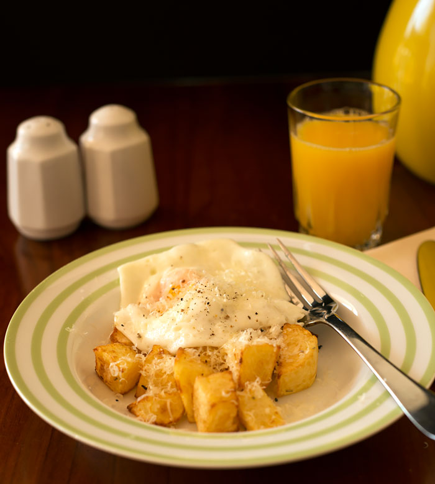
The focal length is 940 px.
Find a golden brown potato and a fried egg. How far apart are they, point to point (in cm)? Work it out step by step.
Golden brown potato: at (296, 360), depth ≈ 50.9 cm
Fried egg: at (201, 296), depth ≈ 54.3 cm
Difference in the image plane ≈ 6.2 cm
Depth difference = 54.3 − 50.9 = 3.4 cm
Total distance = √(difference in the image plane² + depth difference²) = √(6.2² + 3.4²) = 7.1 cm
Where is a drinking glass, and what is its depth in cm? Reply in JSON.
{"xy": [343, 158], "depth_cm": 65.7}
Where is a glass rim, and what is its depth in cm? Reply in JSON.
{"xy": [343, 118], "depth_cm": 61.7}
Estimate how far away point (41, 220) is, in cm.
69.1
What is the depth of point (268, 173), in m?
0.791
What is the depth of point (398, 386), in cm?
47.4
